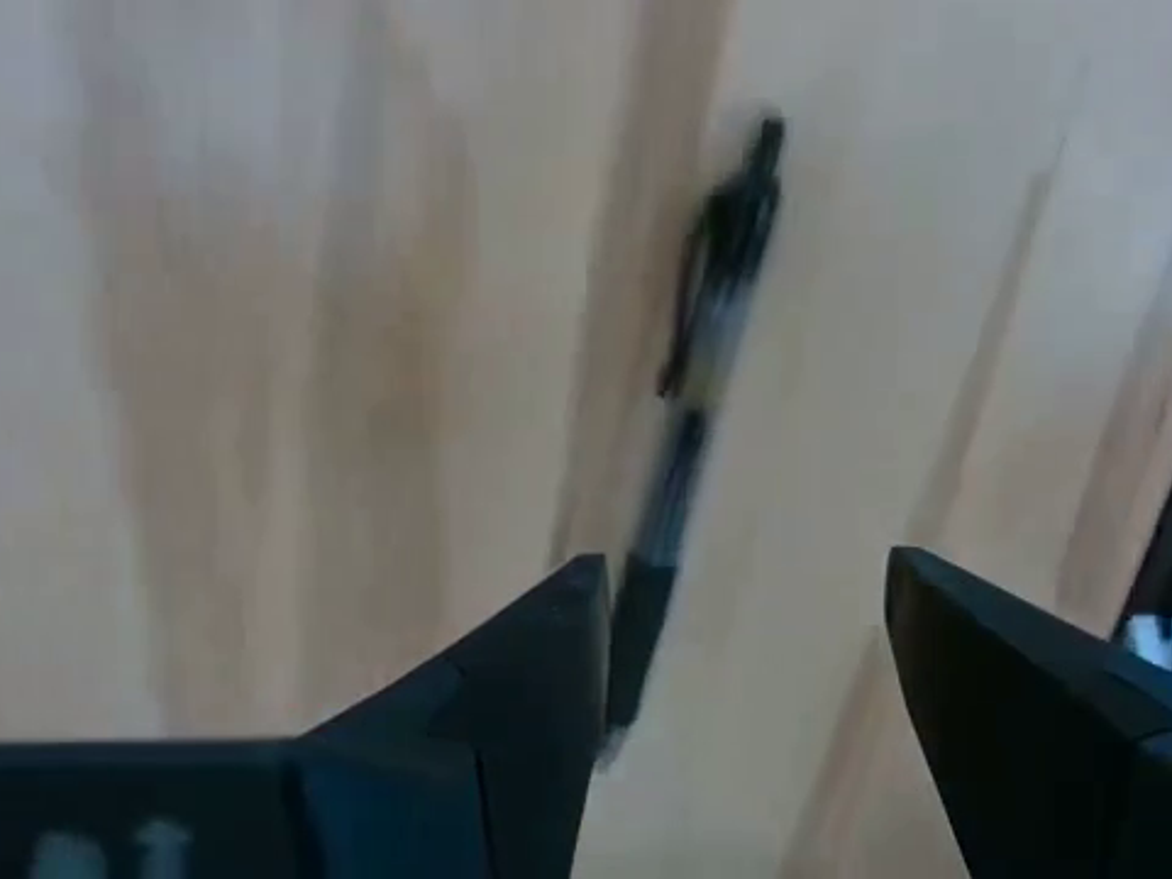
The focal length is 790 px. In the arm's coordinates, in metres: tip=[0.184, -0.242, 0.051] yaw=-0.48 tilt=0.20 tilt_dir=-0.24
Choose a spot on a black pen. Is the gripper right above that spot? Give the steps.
Black pen: at (689, 418)
Spot straight below the gripper: (667, 456)
Gap right in the picture ~ 0.005 m
Gap up in the picture ~ 0.008 m
Picture right, in the arm's axes = (cos(yaw), sin(yaw)) = (cos(-0.48), sin(-0.48)) = (0.887, -0.462)
Picture up, in the arm's axes = (-sin(yaw), cos(yaw)) = (0.462, 0.887)
Move = gap right * picture right + gap up * picture up = 0.005 * (0.887, -0.462) + 0.008 * (0.462, 0.887) = (0.008, 0.005) m
Goal = tip + move = (0.184, -0.242) + (0.008, 0.005) = (0.192, -0.237) m
Distance to move = sqrt(0.008**2 + 0.005**2) = 0.009 m
Lined up (within 0.02 m)? 0.009 < 0.02, so yes
